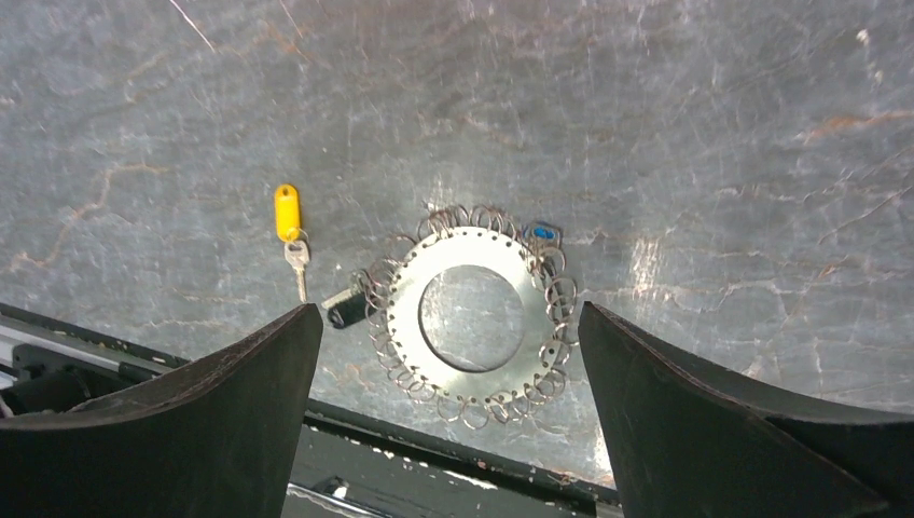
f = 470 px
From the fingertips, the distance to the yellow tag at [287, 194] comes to 0.291 m.
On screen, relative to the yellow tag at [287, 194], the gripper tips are lower.
